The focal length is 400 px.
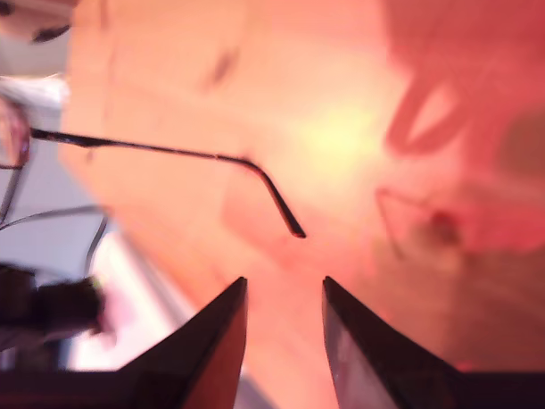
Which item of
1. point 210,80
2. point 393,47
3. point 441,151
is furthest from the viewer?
point 210,80

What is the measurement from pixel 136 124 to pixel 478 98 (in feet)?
1.277

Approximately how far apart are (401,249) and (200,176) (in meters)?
0.209

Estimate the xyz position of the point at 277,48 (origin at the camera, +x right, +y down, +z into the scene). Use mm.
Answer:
(4, -109, 283)

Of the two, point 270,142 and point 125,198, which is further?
point 125,198

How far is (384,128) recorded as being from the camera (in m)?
0.214

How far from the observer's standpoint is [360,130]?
226 mm

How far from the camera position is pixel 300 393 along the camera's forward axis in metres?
0.256

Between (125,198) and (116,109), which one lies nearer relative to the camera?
(125,198)

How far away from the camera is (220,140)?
33.7cm

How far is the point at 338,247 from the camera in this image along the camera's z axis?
23.7cm

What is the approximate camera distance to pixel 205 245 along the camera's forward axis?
0.350 metres

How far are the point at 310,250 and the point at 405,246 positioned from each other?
0.218ft

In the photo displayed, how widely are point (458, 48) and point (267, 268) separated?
0.178 m

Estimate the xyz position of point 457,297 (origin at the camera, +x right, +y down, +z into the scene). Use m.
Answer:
(0.084, 0.043, 0.184)

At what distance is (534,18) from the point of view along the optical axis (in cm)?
16.0

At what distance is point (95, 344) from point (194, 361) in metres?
0.512

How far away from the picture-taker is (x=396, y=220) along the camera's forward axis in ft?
0.682

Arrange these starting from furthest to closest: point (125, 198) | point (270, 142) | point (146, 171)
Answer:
point (125, 198) > point (146, 171) > point (270, 142)

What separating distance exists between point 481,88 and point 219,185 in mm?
212

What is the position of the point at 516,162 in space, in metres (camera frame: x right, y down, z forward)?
(0.101, -0.017, 0.166)

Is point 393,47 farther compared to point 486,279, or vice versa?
point 393,47

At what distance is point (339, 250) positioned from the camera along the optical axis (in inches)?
9.29
